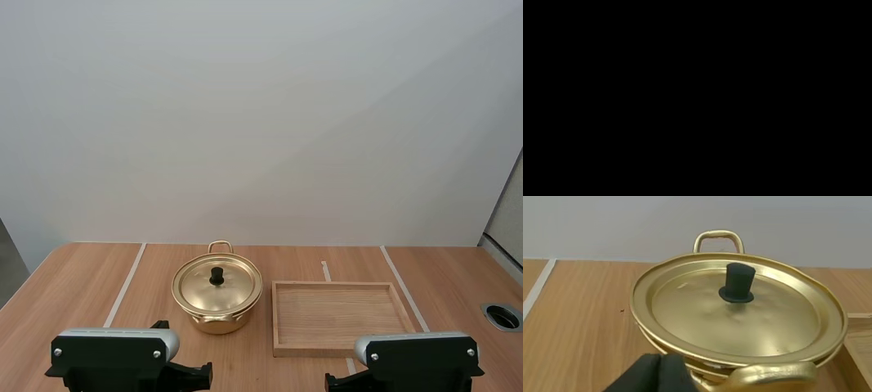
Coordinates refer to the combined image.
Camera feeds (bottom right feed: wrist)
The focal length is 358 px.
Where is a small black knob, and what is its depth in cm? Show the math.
Pixel: (737, 283)
Edges: (735, 302), (738, 262)
Size in pixels = √((738 - 735)² + (302 - 262)²) = 40 px
True size ≈ 3.1 cm
Depth = focal length × true size / size in pixels = 358 × 3.1 / 40 = 27.7 cm
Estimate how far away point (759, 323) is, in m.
0.26
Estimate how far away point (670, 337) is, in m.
0.24
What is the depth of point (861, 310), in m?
0.42
